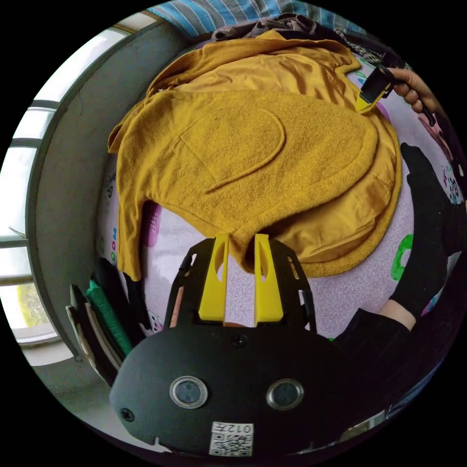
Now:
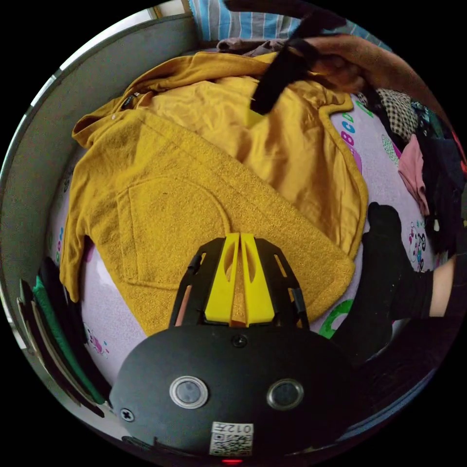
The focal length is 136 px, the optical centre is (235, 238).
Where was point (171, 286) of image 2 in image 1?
[250, 198]
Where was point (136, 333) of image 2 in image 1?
hidden
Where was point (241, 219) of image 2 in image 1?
[297, 130]
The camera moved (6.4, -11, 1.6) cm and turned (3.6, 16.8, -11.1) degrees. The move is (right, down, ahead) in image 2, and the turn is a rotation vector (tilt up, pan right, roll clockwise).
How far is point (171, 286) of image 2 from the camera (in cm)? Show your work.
Same point in image 1: (250, 198)
Lens distortion: too large to triangulate
Depth ≈ 16.9 cm
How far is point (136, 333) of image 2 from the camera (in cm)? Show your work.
Same point in image 1: hidden, so can't triangulate
Depth ≈ 20.0 cm
